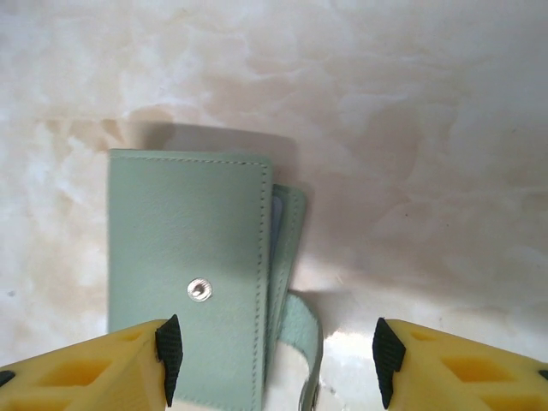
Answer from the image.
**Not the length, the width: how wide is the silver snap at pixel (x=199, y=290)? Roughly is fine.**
About 10 mm.

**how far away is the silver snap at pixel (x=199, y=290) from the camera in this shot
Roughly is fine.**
Roughly 135 mm from the viewpoint.

